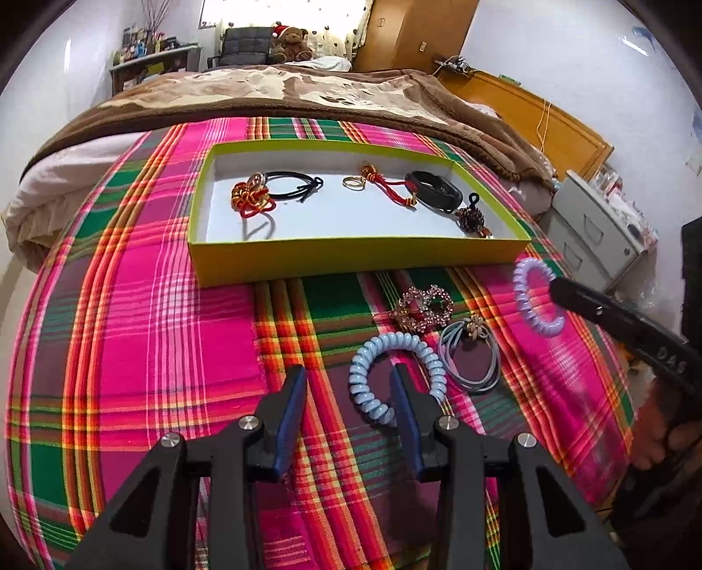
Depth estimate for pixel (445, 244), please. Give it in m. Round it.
0.17 m
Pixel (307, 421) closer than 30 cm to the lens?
yes
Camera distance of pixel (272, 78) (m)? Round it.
0.88 m
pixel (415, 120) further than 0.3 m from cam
yes
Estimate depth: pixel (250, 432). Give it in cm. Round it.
7 cm
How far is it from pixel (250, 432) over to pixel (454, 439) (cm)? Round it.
6 cm
